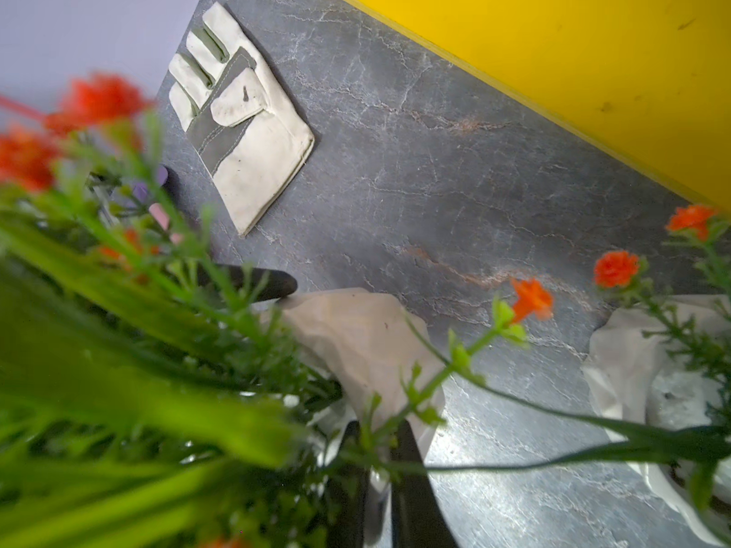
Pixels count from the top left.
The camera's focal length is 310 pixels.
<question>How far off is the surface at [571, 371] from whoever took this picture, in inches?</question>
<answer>7.7 inches</answer>
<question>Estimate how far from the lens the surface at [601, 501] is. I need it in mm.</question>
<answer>185 millimeters</answer>
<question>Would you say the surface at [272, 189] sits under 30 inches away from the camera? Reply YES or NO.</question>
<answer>YES</answer>
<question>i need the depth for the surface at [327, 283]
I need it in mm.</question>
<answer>280 millimeters</answer>
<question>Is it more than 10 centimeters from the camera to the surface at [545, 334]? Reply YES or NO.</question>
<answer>YES</answer>
